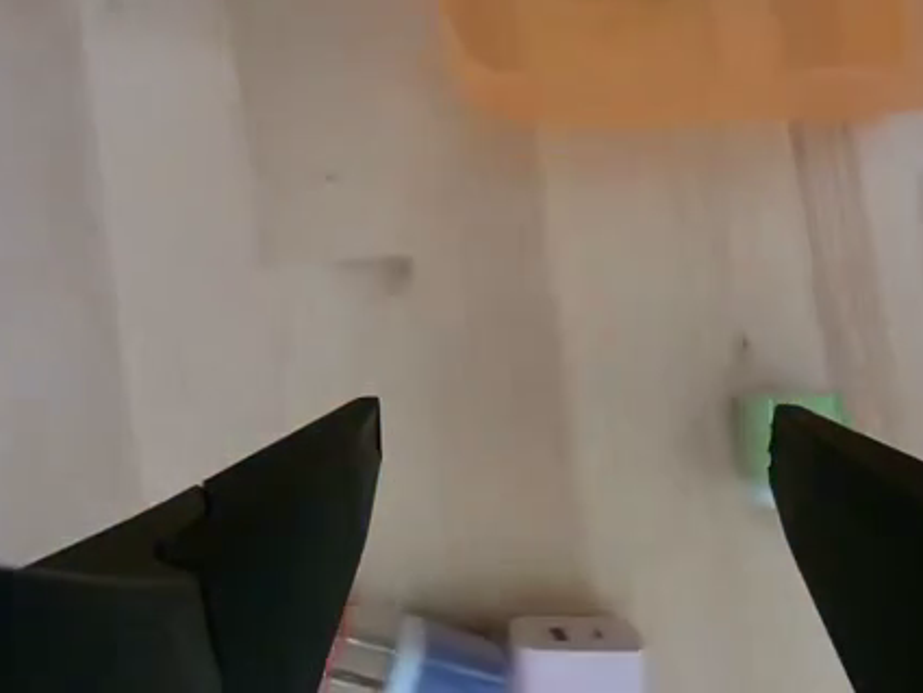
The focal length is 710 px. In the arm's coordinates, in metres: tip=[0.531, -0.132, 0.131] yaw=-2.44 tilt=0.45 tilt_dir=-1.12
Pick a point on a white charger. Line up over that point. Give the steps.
White charger: pixel (574, 652)
Where the gripper would land: (490, 399)
Gap right in the picture: about 0.023 m
Gap up in the picture: about -0.076 m
Picture right, in the arm's axes = (cos(yaw), sin(yaw)) = (cos(-2.44), sin(-2.44)) = (-0.764, -0.645)
Picture up, in the arm's axes = (-sin(yaw), cos(yaw)) = (0.645, -0.764)
Move = gap right * picture right + gap up * picture up = 0.023 * (-0.764, -0.645) + (-0.076) * (0.645, -0.764) = (-0.067, 0.043) m
Target = tip + move = (0.531, -0.132) + (-0.067, 0.043) = (0.464, -0.089) m
Distance to move = sqrt((-0.067)^2 + 0.043^2) = 0.080 m
Already lined up (within 0.02 m)? 0.080 >= 0.02, so no
